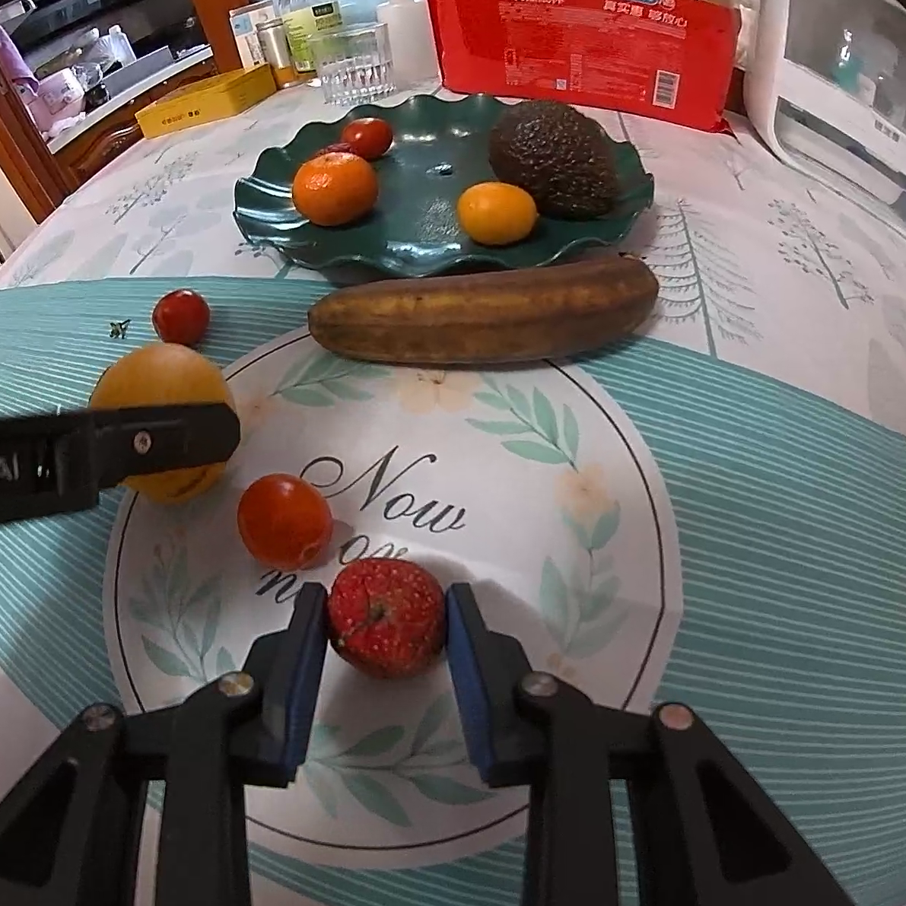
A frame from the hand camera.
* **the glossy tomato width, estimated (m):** 0.030
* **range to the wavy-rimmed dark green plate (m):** 0.216
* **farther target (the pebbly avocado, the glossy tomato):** pebbly avocado
